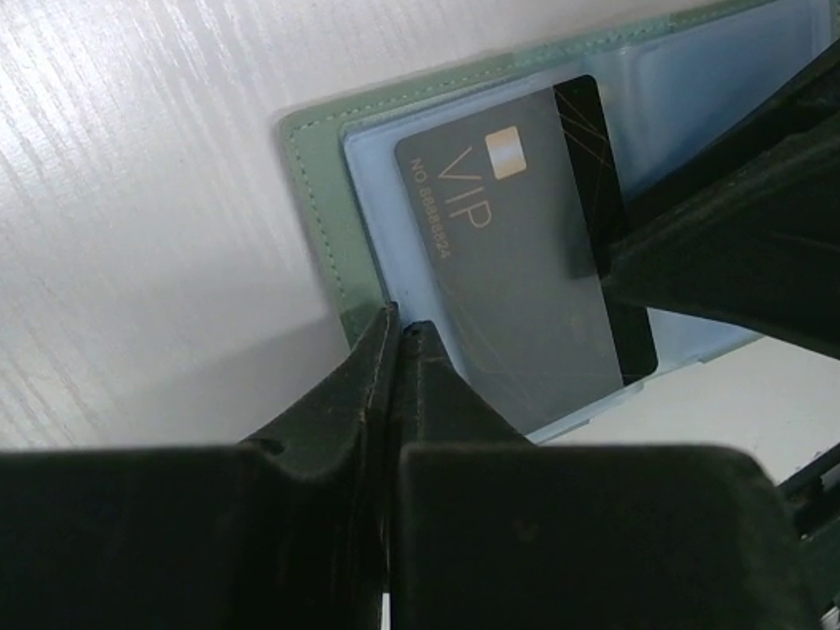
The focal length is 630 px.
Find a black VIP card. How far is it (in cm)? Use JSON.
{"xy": [499, 204], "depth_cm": 15.3}
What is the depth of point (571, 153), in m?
0.16
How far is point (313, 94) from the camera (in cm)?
14.0
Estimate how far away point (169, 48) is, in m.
0.13
